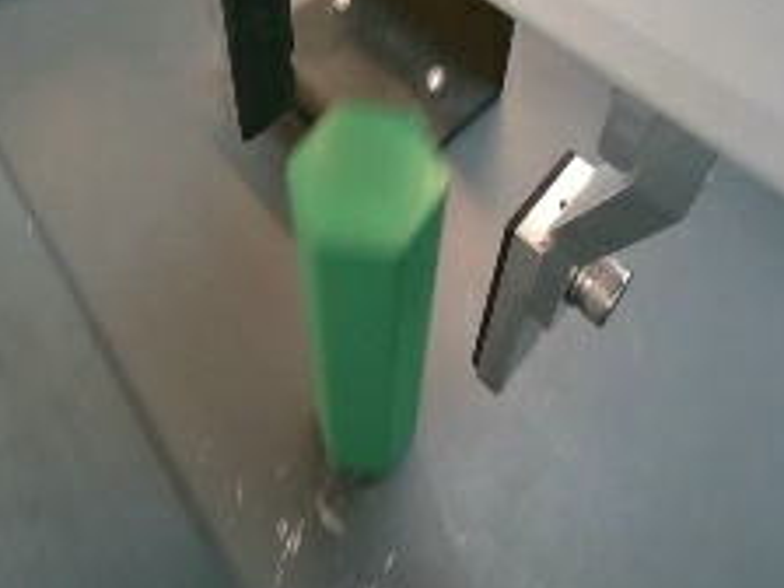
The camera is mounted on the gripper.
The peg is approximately 3cm in width.
